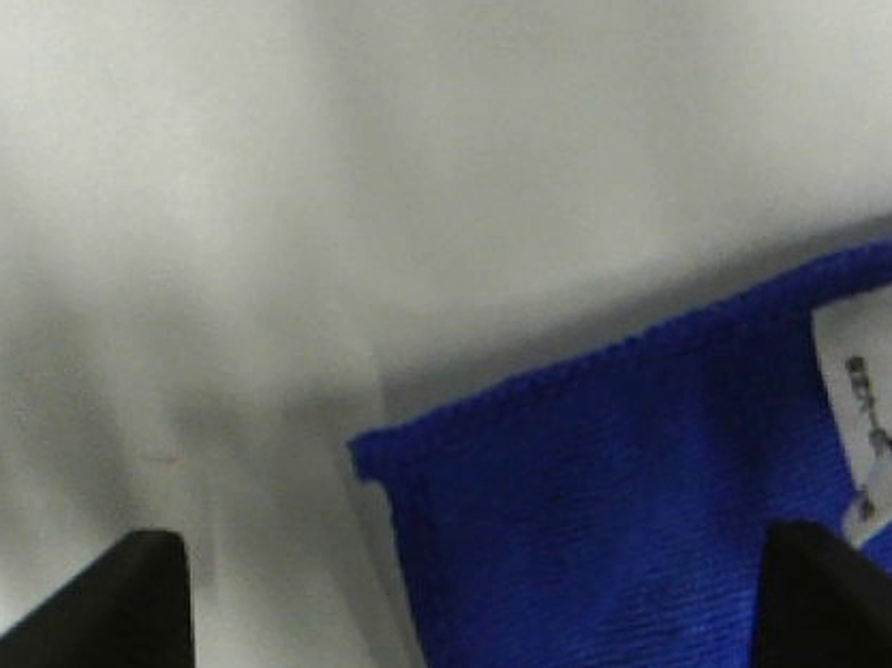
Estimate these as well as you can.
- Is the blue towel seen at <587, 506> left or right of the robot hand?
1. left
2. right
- 2
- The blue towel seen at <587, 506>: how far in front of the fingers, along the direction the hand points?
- 0.7 in
